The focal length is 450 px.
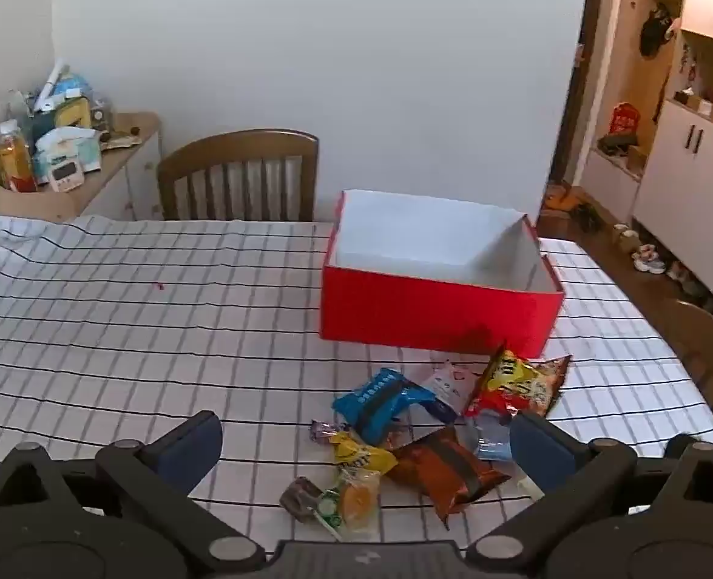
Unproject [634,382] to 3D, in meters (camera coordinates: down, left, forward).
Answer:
(0.122, -0.374, 0.521)

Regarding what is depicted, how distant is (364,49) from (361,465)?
1169 millimetres

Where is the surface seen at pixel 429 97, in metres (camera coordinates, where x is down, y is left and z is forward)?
(-0.588, -0.219, 1.289)

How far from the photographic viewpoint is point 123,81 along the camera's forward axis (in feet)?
3.75

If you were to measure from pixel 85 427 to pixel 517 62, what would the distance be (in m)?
1.42

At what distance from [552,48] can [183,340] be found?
1353 mm

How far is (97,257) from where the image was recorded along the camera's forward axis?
0.66 metres

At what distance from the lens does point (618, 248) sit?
248.9 centimetres

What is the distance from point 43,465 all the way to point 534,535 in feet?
0.31

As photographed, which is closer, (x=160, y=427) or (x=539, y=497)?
(x=539, y=497)

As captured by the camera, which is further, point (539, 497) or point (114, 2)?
point (114, 2)

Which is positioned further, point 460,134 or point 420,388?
point 460,134

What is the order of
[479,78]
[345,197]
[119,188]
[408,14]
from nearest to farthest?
1. [345,197]
2. [119,188]
3. [408,14]
4. [479,78]

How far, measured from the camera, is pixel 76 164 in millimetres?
816

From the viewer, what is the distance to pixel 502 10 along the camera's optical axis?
112.5 centimetres

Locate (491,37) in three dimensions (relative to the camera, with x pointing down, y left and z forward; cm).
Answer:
(-76.4, -40.2, 117.8)

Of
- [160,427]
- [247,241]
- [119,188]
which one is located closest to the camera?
[160,427]

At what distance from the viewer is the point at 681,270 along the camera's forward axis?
2.17m

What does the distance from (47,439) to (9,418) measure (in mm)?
70

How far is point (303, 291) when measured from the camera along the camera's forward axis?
63.1cm

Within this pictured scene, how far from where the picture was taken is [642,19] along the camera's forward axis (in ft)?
7.49

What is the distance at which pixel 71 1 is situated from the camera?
37.36 inches

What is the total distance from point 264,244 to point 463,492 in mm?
511
